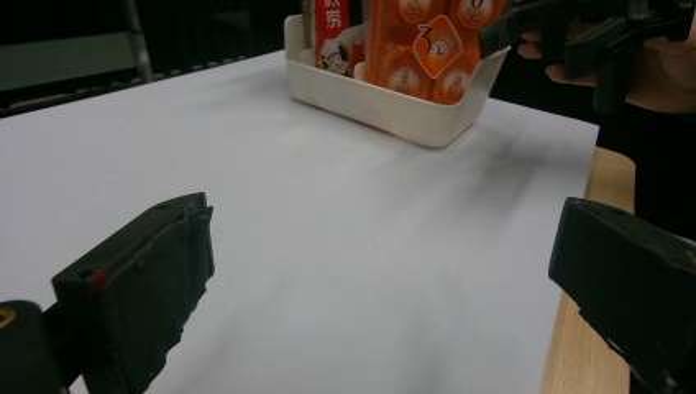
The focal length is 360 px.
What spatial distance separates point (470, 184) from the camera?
1.070ft

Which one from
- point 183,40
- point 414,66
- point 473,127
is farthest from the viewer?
point 183,40

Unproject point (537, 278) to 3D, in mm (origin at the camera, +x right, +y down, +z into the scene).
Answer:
(127, 54, 238)

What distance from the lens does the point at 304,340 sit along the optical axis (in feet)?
0.616

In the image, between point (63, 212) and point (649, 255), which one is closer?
point (649, 255)

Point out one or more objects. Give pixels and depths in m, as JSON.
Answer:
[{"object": "tray", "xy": [386, 105], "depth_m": 0.368}]

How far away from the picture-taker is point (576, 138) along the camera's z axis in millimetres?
431

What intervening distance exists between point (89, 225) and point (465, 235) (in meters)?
0.266

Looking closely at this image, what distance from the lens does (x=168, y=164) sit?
31.0 cm

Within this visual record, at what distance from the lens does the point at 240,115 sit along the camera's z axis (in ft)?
1.320

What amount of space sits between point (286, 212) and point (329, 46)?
0.711ft

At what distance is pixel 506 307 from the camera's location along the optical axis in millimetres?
216

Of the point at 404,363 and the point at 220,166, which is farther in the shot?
the point at 220,166

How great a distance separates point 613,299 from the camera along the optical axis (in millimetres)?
75

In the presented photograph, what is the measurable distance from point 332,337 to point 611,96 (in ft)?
0.998

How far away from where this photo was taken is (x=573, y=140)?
42.7cm

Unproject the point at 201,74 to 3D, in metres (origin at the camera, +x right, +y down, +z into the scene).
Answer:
(-0.208, -0.173, 0.500)

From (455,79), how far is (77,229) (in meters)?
0.338
